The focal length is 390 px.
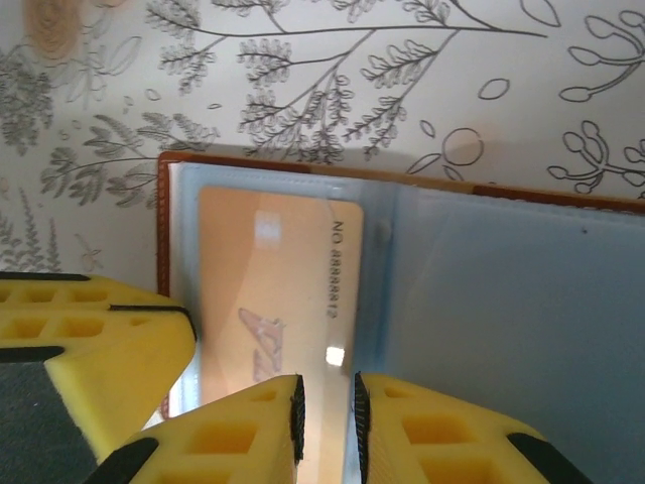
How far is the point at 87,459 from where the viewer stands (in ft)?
0.32

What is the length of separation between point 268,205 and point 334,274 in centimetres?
2.6

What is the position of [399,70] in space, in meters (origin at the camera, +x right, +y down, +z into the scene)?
(0.018, -0.042, 0.096)

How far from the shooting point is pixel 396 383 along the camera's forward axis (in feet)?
0.27

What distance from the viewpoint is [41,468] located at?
92mm

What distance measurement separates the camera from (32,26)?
0.17 metres

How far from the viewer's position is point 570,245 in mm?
70

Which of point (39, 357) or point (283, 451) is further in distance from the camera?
point (39, 357)

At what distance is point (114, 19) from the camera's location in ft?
0.46

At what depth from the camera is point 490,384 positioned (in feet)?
0.27

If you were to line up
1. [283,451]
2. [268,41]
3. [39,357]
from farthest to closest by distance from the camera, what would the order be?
1. [268,41]
2. [39,357]
3. [283,451]

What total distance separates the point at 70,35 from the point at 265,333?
0.468 feet

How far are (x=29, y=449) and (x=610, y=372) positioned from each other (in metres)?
0.12

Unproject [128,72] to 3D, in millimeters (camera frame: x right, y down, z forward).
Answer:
(-71, -61, 141)

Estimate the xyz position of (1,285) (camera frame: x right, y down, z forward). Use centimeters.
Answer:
(-9.4, 1.3, 11.3)

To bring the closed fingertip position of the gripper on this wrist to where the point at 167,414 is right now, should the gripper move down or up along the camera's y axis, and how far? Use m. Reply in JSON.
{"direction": "down", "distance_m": 0.030}

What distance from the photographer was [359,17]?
3.89 inches

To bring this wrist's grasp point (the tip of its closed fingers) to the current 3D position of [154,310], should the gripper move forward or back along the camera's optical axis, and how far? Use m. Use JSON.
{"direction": "forward", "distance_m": 0.024}

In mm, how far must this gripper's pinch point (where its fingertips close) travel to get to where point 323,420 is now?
19

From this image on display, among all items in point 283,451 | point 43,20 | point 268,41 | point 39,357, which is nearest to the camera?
point 283,451

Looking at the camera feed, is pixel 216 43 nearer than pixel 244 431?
No

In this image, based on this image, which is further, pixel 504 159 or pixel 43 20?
pixel 43 20

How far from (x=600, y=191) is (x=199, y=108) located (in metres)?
0.11

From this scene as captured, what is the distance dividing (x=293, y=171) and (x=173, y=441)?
7.5 centimetres

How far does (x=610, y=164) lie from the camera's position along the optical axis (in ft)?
0.26

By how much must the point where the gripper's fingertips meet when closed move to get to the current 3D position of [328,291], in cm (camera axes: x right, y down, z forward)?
(-0.1, -2.3, 0.6)
